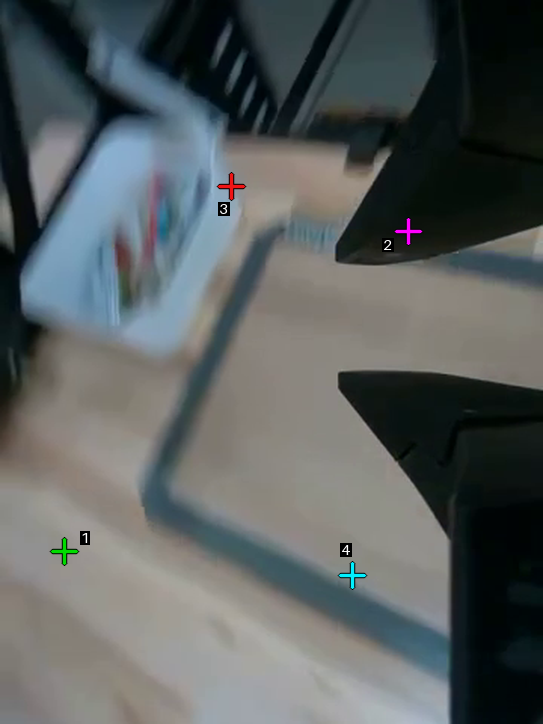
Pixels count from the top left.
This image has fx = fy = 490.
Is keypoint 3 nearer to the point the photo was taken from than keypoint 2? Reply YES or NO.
NO.

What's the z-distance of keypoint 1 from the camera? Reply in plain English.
Roughly 42.9cm.

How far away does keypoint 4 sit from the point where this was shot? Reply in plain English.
33.4cm or so.

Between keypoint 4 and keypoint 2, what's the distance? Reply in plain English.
Around 30.3cm, point to point.

